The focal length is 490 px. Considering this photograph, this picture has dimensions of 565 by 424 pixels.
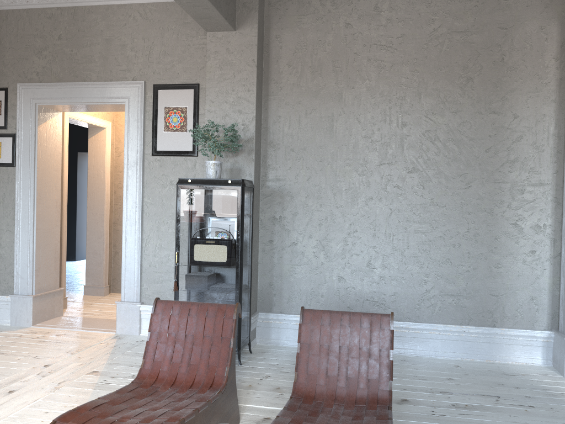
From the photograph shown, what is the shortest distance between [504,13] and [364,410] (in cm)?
343

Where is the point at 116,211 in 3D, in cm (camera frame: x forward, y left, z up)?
(666, 255, 1)

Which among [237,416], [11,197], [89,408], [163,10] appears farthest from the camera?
[11,197]

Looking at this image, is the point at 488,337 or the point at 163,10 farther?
the point at 163,10

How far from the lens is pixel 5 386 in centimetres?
328

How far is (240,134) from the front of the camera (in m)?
4.27

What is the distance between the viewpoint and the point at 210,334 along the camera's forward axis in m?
2.69

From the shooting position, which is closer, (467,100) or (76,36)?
(467,100)

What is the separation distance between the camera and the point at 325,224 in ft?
14.3

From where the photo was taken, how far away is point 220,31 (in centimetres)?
429

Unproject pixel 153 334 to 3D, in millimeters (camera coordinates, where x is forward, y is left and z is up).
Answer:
(2746, 842, -687)

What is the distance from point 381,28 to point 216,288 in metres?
2.62

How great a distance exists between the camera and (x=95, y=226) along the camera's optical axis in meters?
6.44

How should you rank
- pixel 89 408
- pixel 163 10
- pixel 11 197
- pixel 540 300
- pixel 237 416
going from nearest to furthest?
pixel 89 408 → pixel 237 416 → pixel 540 300 → pixel 163 10 → pixel 11 197

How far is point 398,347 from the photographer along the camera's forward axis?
4.24m

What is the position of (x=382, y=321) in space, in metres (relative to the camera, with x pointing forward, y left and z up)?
(2.58, -0.42, -0.58)

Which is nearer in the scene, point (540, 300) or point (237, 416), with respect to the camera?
point (237, 416)

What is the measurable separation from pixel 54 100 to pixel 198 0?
206cm

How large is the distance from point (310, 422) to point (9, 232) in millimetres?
4132

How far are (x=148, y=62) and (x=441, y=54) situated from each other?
2.69 meters

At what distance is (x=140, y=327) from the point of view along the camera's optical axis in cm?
463

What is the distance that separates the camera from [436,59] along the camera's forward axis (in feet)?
13.7

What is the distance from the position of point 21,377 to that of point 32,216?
1.89m
